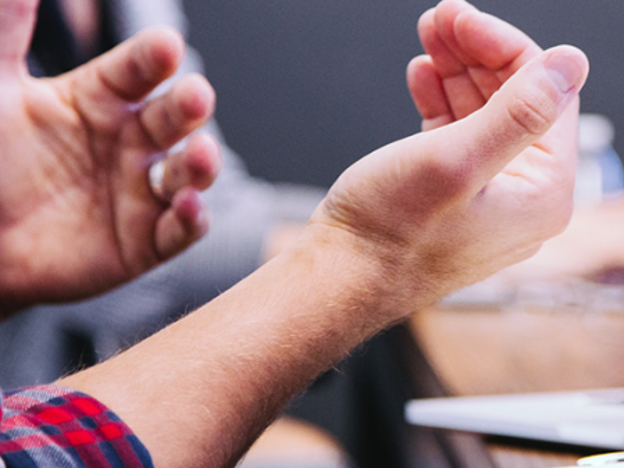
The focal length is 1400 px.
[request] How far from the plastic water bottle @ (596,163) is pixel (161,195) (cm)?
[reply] Estimated: 74.3 centimeters.
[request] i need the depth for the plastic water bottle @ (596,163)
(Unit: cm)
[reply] That's 149.8 centimeters.
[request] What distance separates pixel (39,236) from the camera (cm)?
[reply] It's about 83.2 centimeters away.
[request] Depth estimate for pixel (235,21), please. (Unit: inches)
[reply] 81.7 inches.
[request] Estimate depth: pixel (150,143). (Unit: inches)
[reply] 32.9 inches from the camera.
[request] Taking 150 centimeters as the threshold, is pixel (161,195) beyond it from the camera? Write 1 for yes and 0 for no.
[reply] 0
